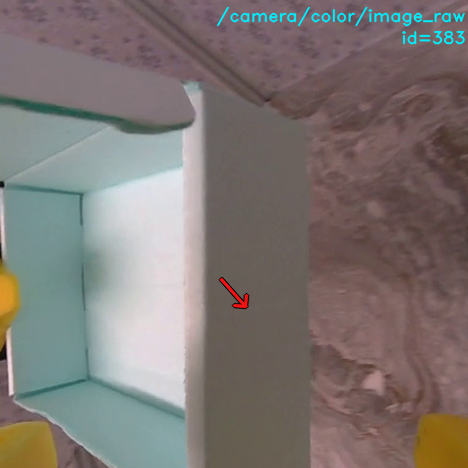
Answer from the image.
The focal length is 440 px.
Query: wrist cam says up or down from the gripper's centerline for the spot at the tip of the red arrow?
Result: Up
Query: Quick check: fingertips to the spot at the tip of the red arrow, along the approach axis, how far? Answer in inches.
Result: 0.7 in
